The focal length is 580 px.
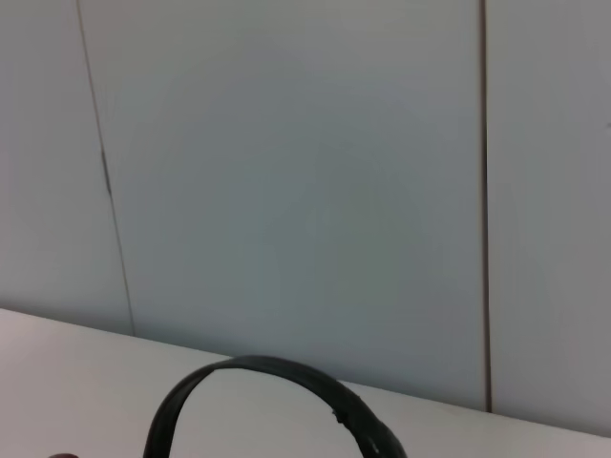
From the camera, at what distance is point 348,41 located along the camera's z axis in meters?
0.436

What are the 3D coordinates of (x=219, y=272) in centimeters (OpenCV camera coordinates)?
(-9.2, 4.2, 57.6)

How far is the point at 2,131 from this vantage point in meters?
0.689

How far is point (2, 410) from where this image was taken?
0.505m

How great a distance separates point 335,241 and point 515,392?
183 millimetres

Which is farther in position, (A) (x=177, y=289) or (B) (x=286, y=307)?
(A) (x=177, y=289)

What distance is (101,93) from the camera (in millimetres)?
591

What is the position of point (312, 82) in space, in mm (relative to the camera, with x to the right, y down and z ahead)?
(1, -118, 462)

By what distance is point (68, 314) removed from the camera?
726 mm

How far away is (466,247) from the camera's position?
43.2cm

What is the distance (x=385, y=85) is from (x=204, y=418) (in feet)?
0.975

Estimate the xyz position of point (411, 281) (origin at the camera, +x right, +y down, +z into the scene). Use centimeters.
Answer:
(8.0, 4.2, 46.5)

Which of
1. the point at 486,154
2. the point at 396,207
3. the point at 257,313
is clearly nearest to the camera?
the point at 486,154

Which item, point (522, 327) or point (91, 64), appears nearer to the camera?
point (522, 327)

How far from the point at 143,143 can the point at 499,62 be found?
35.2cm

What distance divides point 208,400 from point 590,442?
11.65 inches

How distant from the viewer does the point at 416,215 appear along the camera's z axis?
446 millimetres

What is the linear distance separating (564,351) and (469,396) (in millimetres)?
88

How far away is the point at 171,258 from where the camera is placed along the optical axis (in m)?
0.606

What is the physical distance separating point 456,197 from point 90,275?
1.492ft

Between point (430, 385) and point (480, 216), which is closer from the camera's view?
point (480, 216)

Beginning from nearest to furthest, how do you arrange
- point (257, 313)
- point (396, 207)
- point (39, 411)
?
point (396, 207), point (39, 411), point (257, 313)

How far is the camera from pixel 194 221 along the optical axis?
1.884ft
